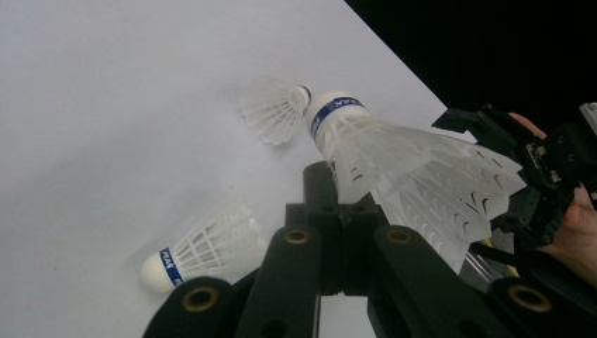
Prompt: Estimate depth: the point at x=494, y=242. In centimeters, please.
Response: Along the camera's viewing axis, the point at x=494, y=242 is 151.2 centimeters out.

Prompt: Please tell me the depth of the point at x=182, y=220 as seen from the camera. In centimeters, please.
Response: The camera sees the point at x=182, y=220 at a depth of 23.2 centimeters.

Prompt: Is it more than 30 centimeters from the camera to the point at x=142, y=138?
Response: No.

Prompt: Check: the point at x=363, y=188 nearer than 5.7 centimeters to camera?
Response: No.

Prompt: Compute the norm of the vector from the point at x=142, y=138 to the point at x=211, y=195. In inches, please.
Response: The real-world distance between the point at x=142, y=138 and the point at x=211, y=195 is approximately 2.8 inches.

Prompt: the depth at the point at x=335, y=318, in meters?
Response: The point at x=335, y=318 lies at roughly 0.252 meters from the camera.

